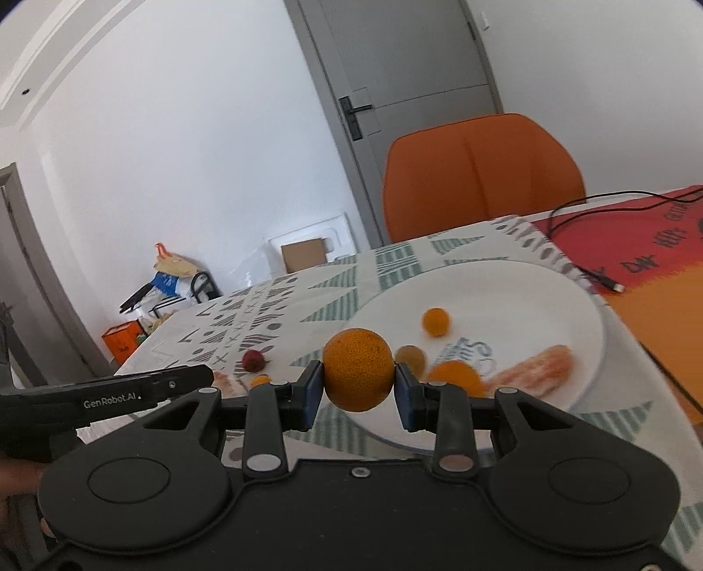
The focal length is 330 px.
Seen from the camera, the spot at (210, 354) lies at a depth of 0.380m.
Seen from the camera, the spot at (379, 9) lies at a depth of 1.174m.
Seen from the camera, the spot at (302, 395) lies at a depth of 0.096m.
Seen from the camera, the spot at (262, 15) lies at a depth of 1.188m.
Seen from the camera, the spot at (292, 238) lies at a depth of 1.731m.
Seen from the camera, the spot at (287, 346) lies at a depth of 0.344m.
